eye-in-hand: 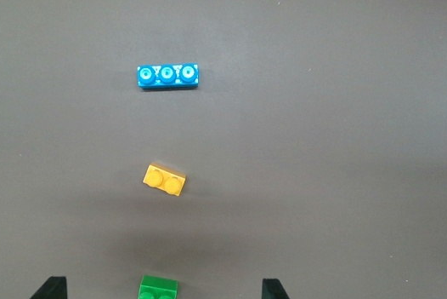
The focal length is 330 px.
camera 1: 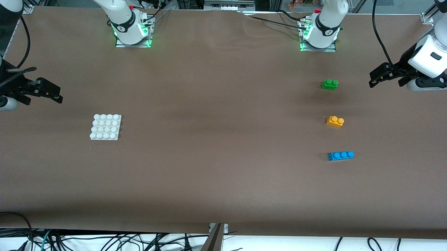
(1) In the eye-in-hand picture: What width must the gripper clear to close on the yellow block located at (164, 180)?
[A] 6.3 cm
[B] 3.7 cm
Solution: [B]
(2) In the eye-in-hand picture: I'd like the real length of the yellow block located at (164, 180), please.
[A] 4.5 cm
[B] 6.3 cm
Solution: [B]
